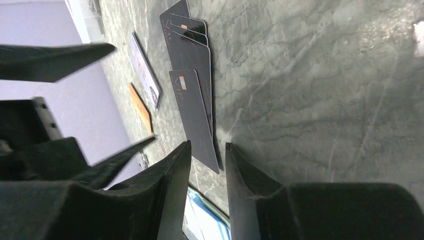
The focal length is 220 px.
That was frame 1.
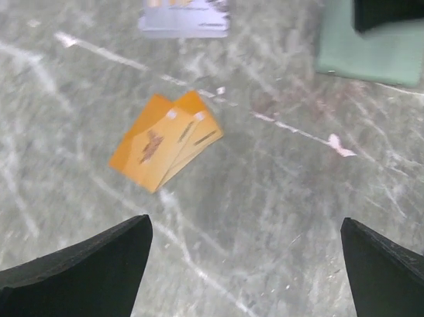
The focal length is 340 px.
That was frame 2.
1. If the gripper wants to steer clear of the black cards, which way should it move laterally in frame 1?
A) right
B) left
A
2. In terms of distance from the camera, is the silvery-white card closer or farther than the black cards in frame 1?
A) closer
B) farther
B
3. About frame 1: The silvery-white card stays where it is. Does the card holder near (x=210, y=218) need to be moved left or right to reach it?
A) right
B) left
B
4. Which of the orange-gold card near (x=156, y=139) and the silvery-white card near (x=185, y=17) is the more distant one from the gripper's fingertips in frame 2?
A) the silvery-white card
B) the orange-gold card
A
